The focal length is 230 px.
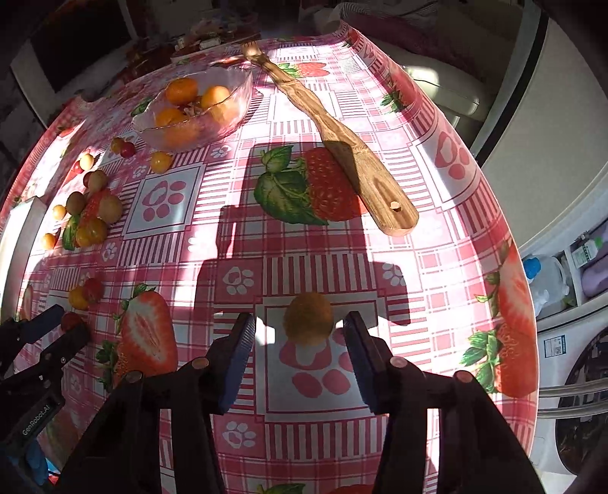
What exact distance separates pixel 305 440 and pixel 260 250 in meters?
0.12

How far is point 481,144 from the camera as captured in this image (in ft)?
1.57

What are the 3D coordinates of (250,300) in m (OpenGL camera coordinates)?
(-0.028, -0.024, -0.134)

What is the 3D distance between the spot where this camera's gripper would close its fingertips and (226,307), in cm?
4.5

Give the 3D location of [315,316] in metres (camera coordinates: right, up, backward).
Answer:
(0.009, -0.029, -0.117)

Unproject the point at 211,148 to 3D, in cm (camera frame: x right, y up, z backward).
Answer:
(-8.1, 10.5, -19.2)

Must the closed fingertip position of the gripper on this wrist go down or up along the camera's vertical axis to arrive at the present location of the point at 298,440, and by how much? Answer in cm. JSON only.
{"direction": "down", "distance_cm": 6.2}

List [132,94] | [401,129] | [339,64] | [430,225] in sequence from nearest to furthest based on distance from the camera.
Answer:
[430,225], [401,129], [339,64], [132,94]

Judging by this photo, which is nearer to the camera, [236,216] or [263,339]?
[263,339]

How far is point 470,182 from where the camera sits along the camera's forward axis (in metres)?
0.12

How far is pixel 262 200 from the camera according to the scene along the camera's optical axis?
0.527ft

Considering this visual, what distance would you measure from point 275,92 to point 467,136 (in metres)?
0.69

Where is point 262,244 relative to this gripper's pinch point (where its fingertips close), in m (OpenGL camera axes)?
(-0.023, 0.046, -0.018)

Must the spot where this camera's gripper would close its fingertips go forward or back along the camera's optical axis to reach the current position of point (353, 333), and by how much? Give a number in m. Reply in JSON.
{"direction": "back", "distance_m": 0.032}

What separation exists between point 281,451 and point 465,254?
0.526ft

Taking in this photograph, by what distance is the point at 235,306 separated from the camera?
0.13 meters

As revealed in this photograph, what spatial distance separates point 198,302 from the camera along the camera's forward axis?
13.4cm

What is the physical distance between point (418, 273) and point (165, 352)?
16.6 cm

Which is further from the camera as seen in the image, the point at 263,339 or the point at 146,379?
the point at 263,339

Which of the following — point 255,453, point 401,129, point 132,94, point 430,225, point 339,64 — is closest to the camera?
point 255,453

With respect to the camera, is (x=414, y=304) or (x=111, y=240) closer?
(x=414, y=304)

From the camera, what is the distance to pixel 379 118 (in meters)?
0.19

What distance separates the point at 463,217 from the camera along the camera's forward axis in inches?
4.90

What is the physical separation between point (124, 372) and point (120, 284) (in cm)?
6.7

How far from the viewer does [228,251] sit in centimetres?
14.7

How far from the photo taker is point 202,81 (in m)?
0.19

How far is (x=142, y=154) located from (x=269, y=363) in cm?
25.4
